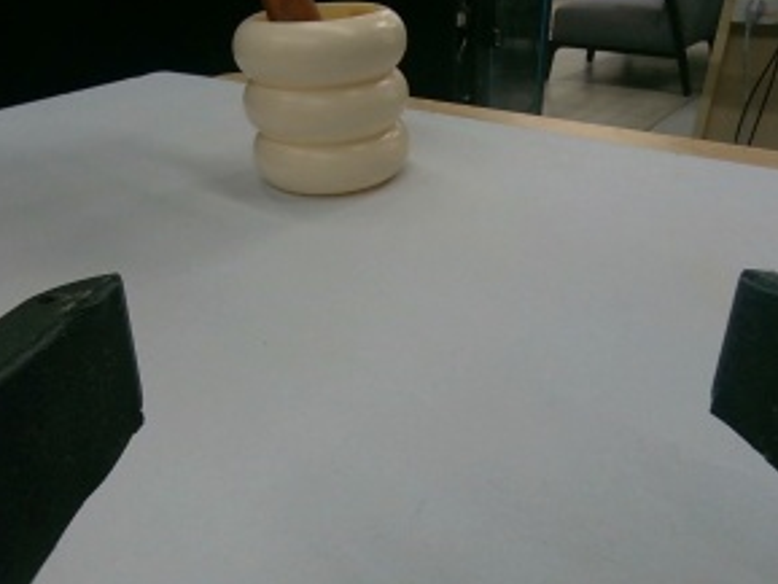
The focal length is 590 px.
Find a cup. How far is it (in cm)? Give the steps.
Position in the image: (324, 98)
Endpoints: (245, 103), (404, 96)
Size in pixels = sqrt((404 - 245)^2 + (103 - 96)^2) = 159 px
Physical size: about 9.5 cm
Depth = focal length * physical size / size in pixels = 590 * 9.5 / 159 = 35.3 cm
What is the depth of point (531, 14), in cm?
182.2
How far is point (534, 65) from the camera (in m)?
2.00
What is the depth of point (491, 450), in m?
0.19
